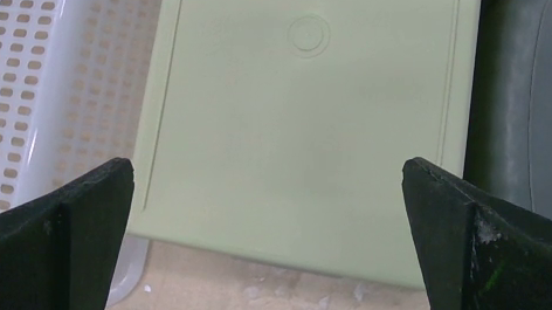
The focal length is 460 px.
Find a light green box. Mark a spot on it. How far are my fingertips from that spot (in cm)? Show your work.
Where the fingertips would meet: pixel (267, 168), depth ≈ 15.0 cm
Light green box: pixel (316, 43), depth ≈ 26.7 cm
Ahead = object depth − fingertip depth = 26.7 − 15.0 = 11.7 cm
Right of the fingertips ≈ 2.8 cm
Down from the fingertips ≈ -6.0 cm
Total distance = √(ahead² + right² + down²) = √(11.7² + 2.8² + (-6.0)²) = 13.4 cm
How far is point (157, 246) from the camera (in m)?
0.355
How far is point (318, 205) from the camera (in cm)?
25.7
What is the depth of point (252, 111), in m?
0.269
